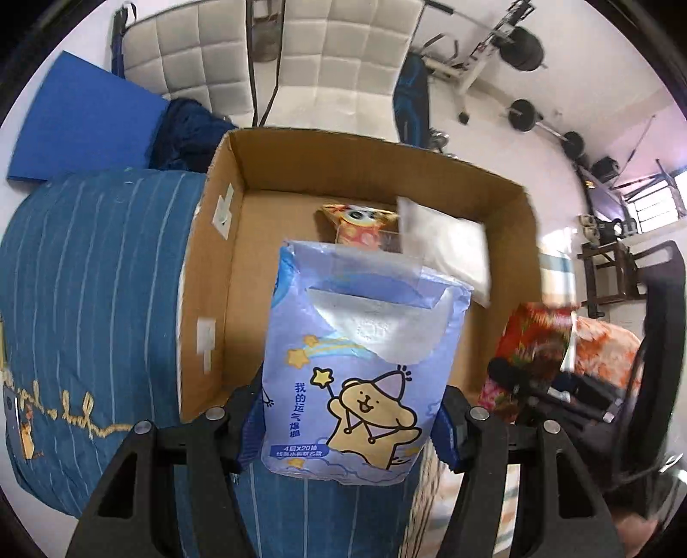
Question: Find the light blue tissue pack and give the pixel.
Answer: <356, 364>

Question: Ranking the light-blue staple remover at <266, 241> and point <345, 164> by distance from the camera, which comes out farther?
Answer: There isn't a light-blue staple remover in this view.

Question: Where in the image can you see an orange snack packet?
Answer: <356, 223>

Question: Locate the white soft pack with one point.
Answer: <446, 248>

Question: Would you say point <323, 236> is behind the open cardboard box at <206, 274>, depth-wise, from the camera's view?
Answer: yes

